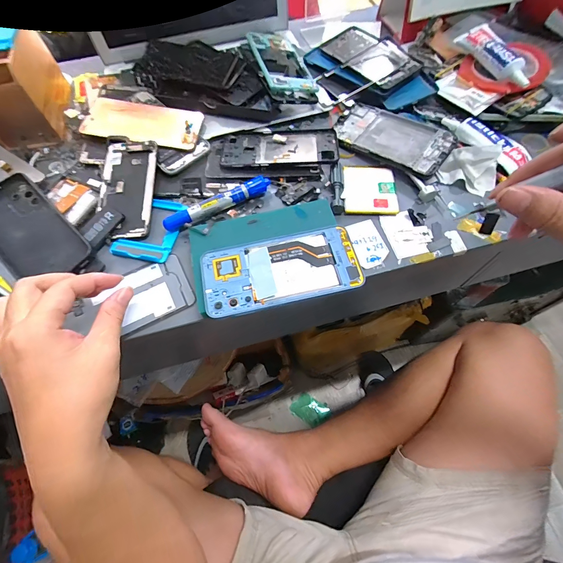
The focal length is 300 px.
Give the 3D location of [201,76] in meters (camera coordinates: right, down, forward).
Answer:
(-0.118, -0.302, 0.441)

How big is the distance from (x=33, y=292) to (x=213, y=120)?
1.044 ft

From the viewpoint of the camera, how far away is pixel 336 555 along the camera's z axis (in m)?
0.407

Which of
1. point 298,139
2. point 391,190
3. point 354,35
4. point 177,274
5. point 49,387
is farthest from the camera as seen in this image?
point 354,35

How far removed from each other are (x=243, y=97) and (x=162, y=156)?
147 mm

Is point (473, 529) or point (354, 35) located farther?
point (354, 35)

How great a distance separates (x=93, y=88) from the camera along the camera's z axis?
1.458ft

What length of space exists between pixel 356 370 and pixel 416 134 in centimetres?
77.8

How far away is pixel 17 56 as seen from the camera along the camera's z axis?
0.364 m

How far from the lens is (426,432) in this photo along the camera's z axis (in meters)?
0.479

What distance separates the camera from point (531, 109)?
397mm

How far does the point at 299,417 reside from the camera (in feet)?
3.050

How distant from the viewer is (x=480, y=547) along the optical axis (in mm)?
372

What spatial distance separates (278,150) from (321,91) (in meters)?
0.135

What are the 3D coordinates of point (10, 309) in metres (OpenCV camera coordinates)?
(-0.215, 0.022, 0.238)

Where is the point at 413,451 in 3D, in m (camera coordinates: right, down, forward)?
(0.214, 0.275, 0.484)

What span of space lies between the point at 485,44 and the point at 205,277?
50.8 cm

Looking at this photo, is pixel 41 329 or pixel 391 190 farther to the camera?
pixel 391 190

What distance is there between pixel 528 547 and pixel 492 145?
512mm

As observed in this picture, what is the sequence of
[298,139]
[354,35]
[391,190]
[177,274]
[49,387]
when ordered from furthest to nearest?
[354,35], [298,139], [391,190], [177,274], [49,387]

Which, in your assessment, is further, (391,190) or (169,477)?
(169,477)

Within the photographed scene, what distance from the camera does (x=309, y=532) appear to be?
43.8 cm

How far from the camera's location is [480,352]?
18.49 inches
